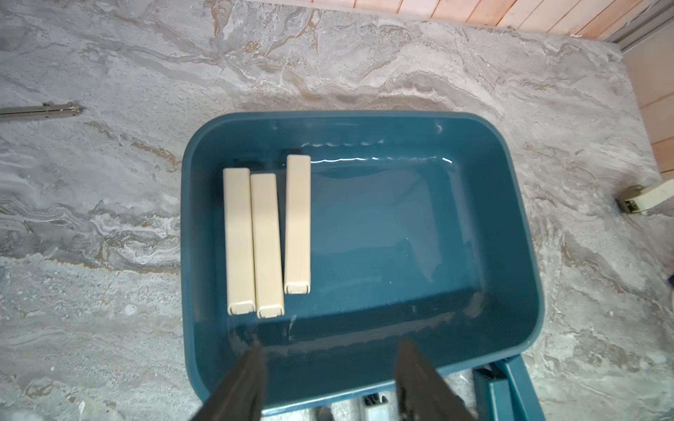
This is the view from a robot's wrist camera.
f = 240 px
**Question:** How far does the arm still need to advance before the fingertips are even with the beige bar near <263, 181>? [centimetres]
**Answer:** 17.3 centimetres

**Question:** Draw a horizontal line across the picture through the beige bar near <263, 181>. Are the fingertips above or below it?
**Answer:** below

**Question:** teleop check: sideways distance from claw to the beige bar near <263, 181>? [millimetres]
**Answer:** left by 72 millimetres

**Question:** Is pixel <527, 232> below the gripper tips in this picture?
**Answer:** no

